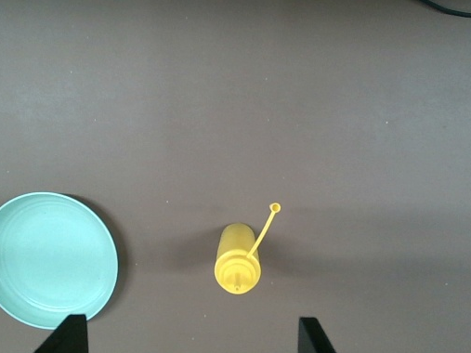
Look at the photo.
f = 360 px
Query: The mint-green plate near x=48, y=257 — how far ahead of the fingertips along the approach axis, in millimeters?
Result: 352 millimeters.
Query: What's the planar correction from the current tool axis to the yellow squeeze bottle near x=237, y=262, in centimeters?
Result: 3.0 centimeters to the right and 3.2 centimeters down.
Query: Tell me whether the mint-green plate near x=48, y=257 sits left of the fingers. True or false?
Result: True.
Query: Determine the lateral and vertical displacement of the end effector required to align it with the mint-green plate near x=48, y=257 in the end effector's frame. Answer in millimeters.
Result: 234 millimeters to the left and 74 millimeters down.
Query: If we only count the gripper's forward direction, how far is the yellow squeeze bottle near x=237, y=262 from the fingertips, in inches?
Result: 7.7 inches.
